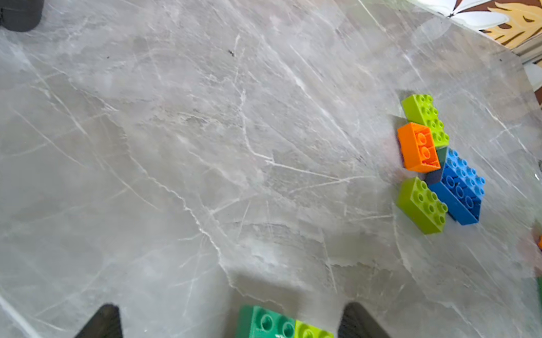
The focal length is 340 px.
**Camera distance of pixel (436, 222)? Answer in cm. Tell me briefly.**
About 39cm from the camera.

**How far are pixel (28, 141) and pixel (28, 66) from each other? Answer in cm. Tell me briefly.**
About 5cm apart.

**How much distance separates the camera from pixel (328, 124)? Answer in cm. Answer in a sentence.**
It's roughly 37cm from the lens.

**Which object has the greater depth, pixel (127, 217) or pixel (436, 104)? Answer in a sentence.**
Pixel (436, 104) lies farther out.

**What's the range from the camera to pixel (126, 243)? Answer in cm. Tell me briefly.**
23cm or so.

